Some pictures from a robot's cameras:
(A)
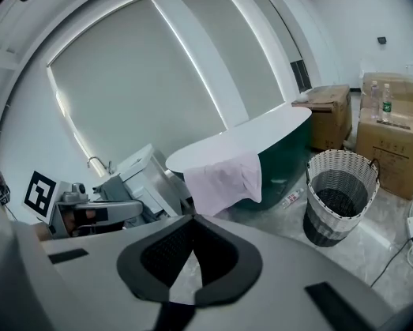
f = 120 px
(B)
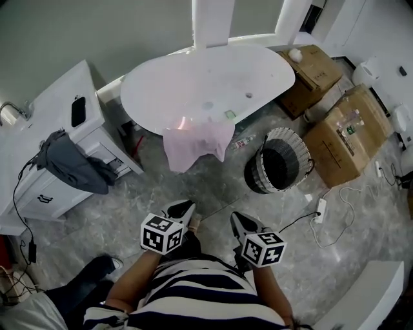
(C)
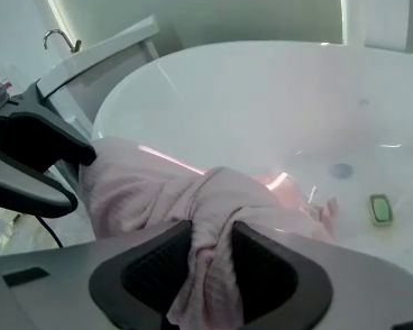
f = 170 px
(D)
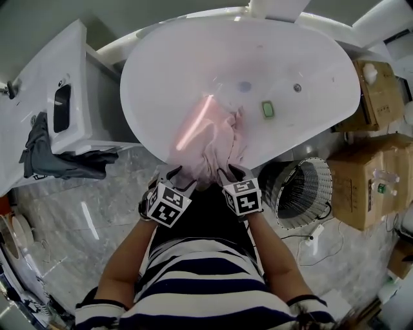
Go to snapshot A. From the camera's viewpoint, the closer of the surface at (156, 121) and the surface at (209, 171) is the surface at (209, 171).
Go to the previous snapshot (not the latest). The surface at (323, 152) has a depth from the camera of 62.0cm.
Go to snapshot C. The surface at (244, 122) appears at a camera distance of 59.3cm.
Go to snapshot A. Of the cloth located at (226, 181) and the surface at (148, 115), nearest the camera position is the cloth located at (226, 181).
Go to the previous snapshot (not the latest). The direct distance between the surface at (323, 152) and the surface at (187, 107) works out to 57.5cm.
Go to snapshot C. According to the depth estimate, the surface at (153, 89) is 39.4cm from the camera.
